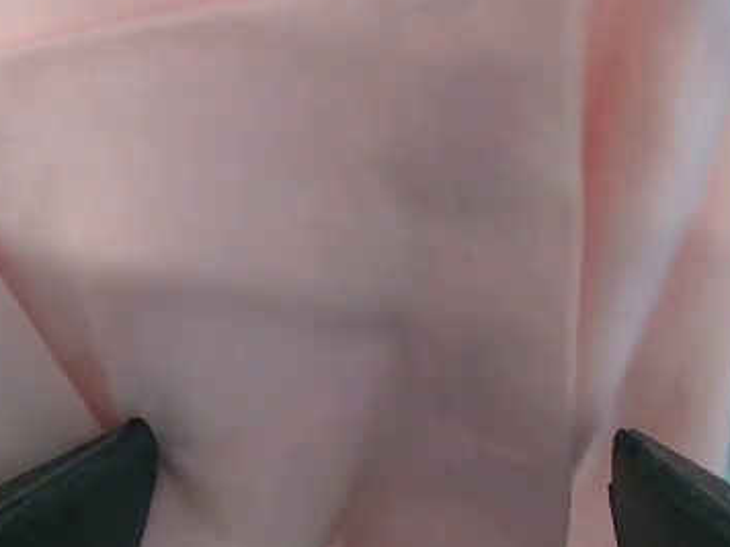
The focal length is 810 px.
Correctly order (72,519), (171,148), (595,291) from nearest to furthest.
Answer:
(72,519), (171,148), (595,291)

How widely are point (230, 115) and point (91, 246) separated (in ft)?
0.104

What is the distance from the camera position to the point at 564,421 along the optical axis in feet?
0.527

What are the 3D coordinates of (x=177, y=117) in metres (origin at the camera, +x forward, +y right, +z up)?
(0.136, -0.031, 0.025)

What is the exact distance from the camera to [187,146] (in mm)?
137

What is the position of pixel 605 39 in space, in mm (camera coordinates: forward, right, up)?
(150, 45, 43)

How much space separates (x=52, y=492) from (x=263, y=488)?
0.154 ft

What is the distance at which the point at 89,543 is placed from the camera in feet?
0.397

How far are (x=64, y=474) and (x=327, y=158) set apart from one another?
0.220 feet

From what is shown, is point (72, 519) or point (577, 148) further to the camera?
point (577, 148)

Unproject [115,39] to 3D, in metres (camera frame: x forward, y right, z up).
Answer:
(0.133, -0.039, 0.037)

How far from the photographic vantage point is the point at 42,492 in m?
0.108

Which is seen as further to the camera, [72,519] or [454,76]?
[454,76]

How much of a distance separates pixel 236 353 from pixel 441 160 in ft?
0.166

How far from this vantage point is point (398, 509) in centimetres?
16.0

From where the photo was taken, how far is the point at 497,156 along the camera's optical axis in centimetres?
14.9

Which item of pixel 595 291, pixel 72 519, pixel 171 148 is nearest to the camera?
pixel 72 519

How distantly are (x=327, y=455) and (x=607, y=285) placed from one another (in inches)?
2.53

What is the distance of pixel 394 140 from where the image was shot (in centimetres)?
14.6

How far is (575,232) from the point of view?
0.153 metres

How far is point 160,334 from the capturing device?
0.463 ft

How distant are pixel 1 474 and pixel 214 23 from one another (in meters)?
0.084

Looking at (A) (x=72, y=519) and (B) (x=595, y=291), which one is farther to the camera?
(B) (x=595, y=291)
